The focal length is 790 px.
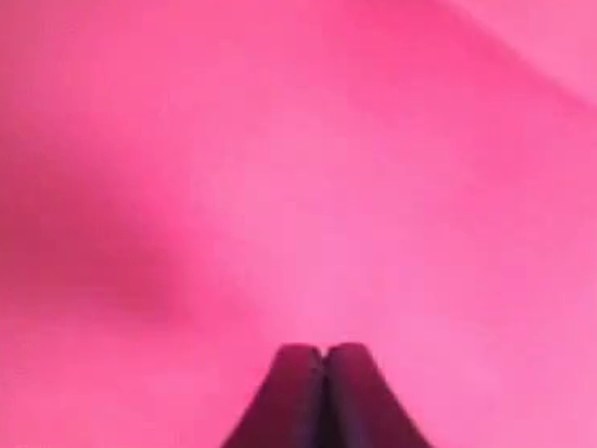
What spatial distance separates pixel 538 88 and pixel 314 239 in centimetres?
4.3

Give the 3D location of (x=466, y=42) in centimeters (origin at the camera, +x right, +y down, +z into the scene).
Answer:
(2.7, -2.9, 12.3)

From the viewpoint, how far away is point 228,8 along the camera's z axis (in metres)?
0.12

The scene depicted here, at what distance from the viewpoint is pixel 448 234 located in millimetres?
130

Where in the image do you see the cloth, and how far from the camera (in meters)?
(212, 119), 0.125 meters

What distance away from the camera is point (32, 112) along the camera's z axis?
125 mm

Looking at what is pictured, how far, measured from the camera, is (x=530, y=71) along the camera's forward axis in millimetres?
124

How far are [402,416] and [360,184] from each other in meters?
0.04

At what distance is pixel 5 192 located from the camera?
12.8 centimetres

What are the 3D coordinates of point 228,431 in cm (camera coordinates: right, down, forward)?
(-1.2, 3.5, 13.7)

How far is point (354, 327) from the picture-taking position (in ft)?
0.44

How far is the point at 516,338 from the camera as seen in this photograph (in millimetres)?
134

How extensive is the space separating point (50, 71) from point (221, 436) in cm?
6.7

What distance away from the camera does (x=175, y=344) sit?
0.439ft

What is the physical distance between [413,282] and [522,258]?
1.8cm
